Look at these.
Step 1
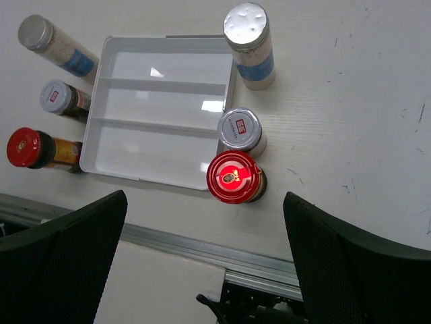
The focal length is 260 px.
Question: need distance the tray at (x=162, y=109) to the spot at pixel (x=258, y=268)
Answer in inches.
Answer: The Euclidean distance from the tray at (x=162, y=109) to the spot at pixel (x=258, y=268) measures 13.3 inches.

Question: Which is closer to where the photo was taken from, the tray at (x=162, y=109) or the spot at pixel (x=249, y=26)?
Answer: In the comparison between the tray at (x=162, y=109) and the spot at pixel (x=249, y=26), the closer to the camera is the spot at pixel (x=249, y=26).

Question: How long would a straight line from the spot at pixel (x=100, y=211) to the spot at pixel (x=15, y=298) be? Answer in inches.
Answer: From the spot at pixel (x=100, y=211) to the spot at pixel (x=15, y=298) it is 1.9 inches.

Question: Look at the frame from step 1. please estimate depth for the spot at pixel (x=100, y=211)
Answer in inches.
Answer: The distance between the lens and the spot at pixel (x=100, y=211) is 4.6 inches.

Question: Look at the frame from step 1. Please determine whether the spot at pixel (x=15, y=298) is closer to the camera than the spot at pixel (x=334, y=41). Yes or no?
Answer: yes

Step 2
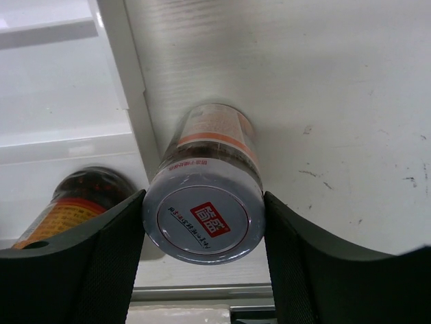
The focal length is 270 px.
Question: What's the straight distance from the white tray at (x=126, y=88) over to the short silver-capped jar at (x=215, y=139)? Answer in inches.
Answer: Taking depth into account, the white tray at (x=126, y=88) and the short silver-capped jar at (x=215, y=139) are 2.5 inches apart.

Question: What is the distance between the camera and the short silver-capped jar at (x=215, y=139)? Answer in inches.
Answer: Along the camera's viewing axis, the short silver-capped jar at (x=215, y=139) is 5.5 inches out.

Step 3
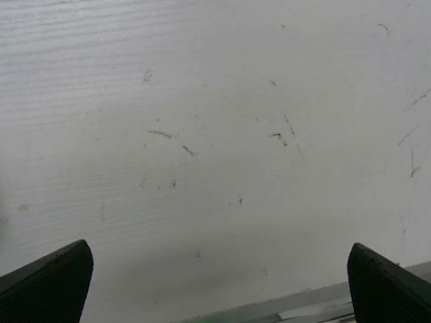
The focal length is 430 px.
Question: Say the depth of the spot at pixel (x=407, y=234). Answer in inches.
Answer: Looking through the camera, the spot at pixel (x=407, y=234) is about 14.0 inches away.

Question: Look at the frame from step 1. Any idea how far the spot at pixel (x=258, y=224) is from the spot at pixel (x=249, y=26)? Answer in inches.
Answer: The spot at pixel (x=249, y=26) lies at a distance from the spot at pixel (x=258, y=224) of about 11.6 inches.

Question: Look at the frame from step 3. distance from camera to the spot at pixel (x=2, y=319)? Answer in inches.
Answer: The estimated depth of the spot at pixel (x=2, y=319) from the camera is 3.8 inches.

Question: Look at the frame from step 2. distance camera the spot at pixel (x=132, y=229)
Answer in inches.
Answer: The spot at pixel (x=132, y=229) appears at a camera distance of 4.8 inches.

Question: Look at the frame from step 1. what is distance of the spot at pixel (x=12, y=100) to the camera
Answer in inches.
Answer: The distance from the camera to the spot at pixel (x=12, y=100) is 24.8 inches.

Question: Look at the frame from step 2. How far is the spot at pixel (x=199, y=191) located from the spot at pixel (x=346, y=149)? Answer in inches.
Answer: Measured point to point, the spot at pixel (x=199, y=191) and the spot at pixel (x=346, y=149) are 5.7 inches apart.

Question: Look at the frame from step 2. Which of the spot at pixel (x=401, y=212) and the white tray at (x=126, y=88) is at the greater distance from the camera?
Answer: Of the spot at pixel (x=401, y=212) and the white tray at (x=126, y=88), the one farther from the camera is the spot at pixel (x=401, y=212).

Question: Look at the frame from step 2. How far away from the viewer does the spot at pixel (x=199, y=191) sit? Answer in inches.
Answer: The spot at pixel (x=199, y=191) lies at roughly 4.7 inches from the camera.

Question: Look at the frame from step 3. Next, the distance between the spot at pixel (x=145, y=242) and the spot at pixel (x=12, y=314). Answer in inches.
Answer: A string stretched from the spot at pixel (x=145, y=242) to the spot at pixel (x=12, y=314) would measure 8.3 inches.

